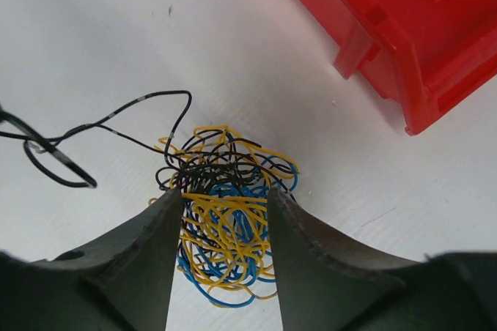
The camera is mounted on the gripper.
Relative to the gripper, the red bin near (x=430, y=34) is on the right.
